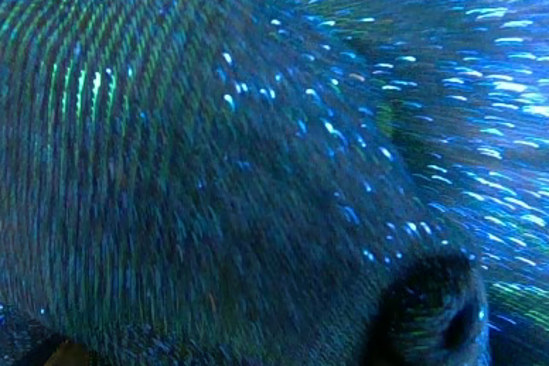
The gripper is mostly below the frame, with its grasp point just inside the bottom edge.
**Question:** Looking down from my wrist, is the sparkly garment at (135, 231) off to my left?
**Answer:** yes

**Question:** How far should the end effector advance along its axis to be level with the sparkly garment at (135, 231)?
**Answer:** 5 mm

